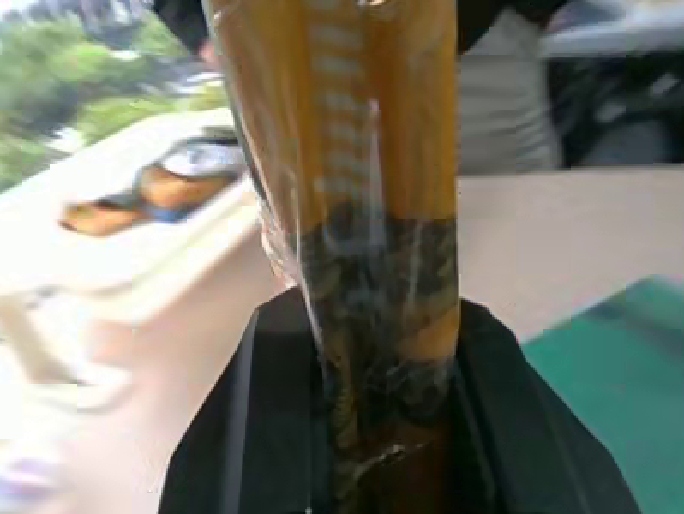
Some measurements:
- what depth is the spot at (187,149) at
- Depth: 0.646 metres.
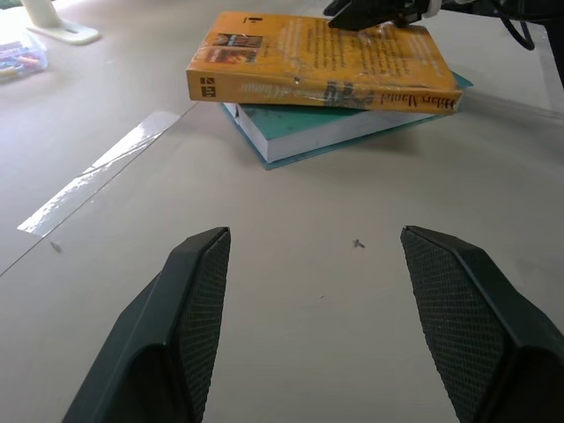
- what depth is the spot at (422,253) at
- Depth: 0.091 metres.
